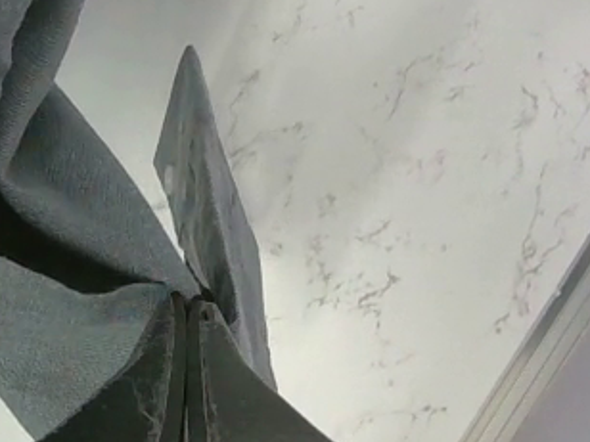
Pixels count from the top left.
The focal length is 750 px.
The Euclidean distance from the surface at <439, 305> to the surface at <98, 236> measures 10.4 inches.
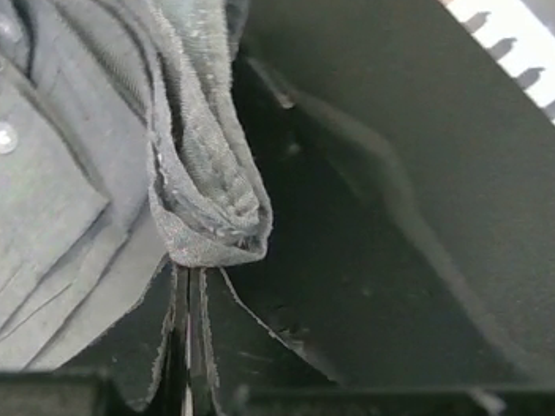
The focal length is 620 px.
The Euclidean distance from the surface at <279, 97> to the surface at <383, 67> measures 1.3 inches.
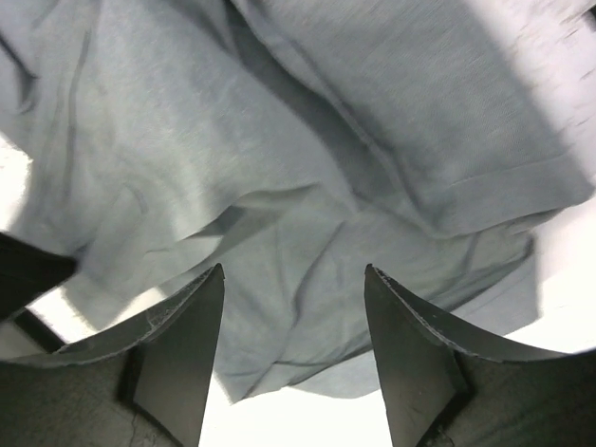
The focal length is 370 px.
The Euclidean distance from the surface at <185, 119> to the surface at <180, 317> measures 5.1 inches.
